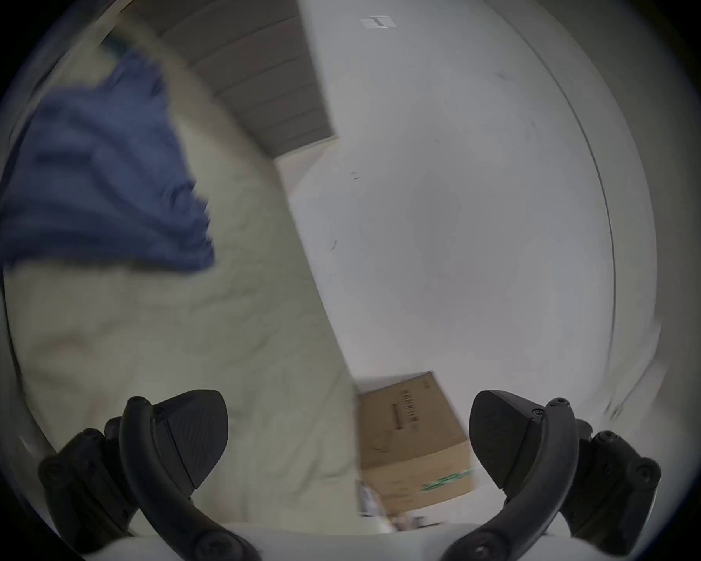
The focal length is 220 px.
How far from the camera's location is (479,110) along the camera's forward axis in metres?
1.029

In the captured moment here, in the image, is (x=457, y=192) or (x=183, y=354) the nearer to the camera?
(x=183, y=354)

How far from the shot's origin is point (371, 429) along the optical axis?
37.30 inches

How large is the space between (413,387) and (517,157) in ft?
5.408

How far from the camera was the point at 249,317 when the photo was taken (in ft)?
1.460

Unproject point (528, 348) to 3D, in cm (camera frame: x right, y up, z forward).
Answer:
(126.1, -47.0, 118.3)

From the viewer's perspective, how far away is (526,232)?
1.105 metres

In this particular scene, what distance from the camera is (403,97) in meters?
1.056

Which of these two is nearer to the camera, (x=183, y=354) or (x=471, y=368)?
(x=183, y=354)

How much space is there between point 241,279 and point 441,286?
1.045 m

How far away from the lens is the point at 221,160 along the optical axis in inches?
18.95

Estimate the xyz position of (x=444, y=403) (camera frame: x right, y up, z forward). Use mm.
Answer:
(473, -618, 934)

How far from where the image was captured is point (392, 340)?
1227 mm

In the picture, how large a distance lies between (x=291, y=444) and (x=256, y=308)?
1.056 ft

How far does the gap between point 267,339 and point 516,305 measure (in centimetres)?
143.5

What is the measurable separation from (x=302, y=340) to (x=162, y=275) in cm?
50.7

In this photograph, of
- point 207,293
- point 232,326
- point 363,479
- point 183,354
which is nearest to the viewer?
point 183,354

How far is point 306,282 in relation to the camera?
3.276 ft

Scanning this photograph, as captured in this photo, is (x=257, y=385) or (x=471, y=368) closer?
(x=257, y=385)

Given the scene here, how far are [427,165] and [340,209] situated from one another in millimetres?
564

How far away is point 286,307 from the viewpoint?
2.161ft

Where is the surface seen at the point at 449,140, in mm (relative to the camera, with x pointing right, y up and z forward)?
(597, 850, 1077)

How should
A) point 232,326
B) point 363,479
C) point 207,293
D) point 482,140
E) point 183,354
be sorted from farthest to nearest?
1. point 482,140
2. point 363,479
3. point 232,326
4. point 207,293
5. point 183,354
